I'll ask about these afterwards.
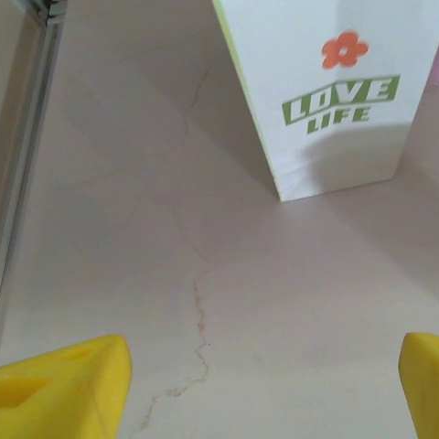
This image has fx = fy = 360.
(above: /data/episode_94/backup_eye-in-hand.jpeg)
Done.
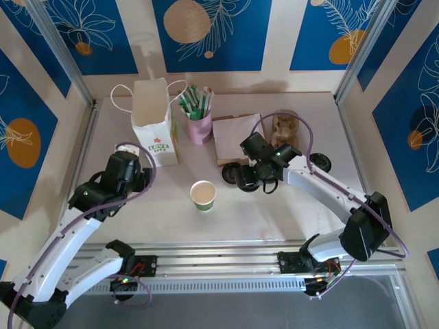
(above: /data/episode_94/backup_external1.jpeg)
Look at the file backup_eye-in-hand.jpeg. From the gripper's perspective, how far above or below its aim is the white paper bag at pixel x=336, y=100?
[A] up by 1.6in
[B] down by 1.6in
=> A
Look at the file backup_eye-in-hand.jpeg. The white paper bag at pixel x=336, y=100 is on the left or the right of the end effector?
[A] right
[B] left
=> A
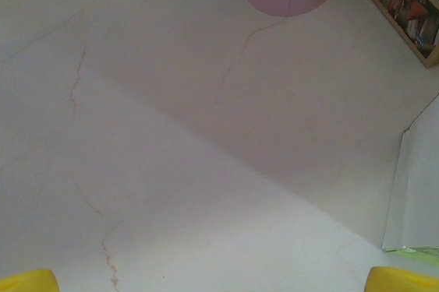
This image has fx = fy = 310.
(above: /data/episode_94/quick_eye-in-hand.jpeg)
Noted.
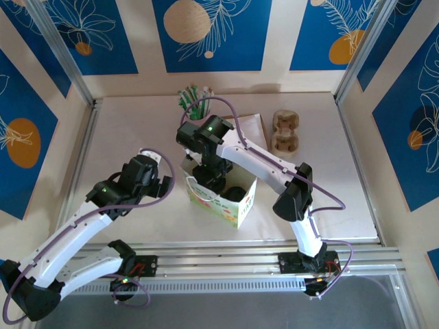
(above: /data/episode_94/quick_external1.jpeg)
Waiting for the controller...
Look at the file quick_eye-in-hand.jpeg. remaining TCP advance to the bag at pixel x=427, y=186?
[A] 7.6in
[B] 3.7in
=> B
